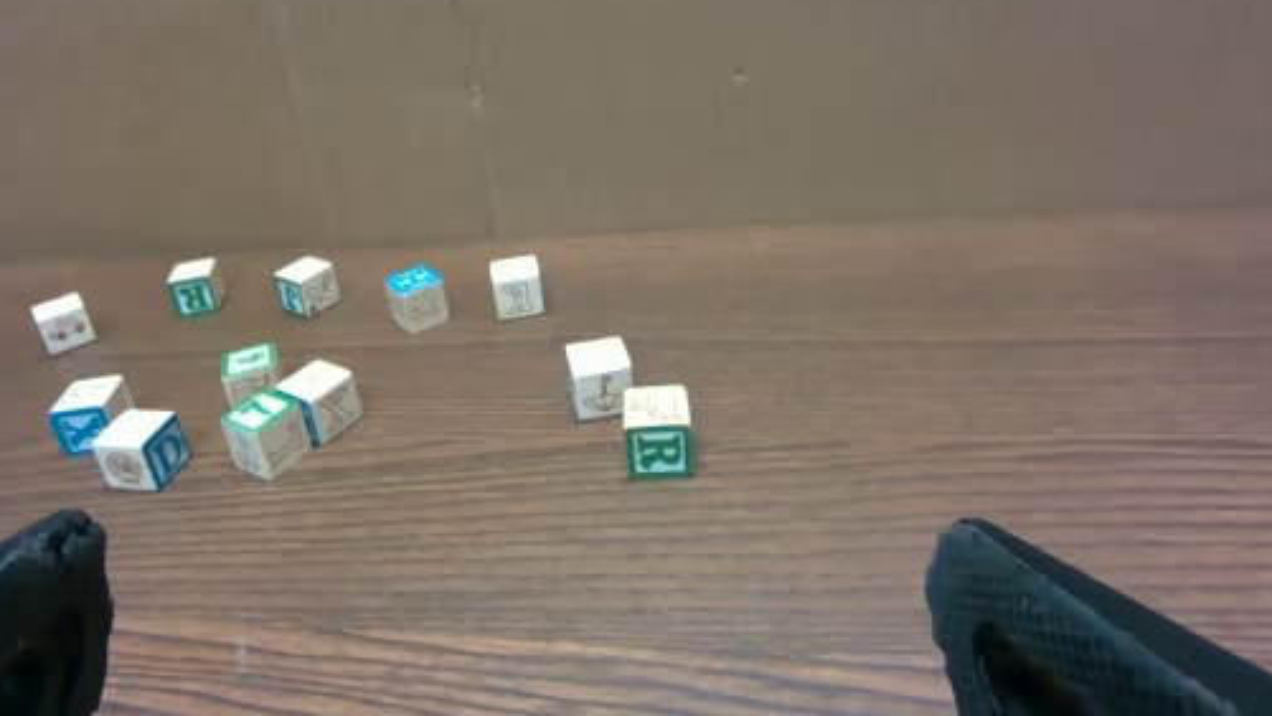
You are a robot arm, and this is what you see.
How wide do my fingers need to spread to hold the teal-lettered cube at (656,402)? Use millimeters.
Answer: approx. 30 millimeters
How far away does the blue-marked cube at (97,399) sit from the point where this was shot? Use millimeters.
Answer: approx. 456 millimeters
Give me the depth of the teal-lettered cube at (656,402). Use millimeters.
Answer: approx. 386 millimeters
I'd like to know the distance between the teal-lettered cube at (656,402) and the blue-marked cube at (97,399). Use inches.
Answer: approx. 12 inches
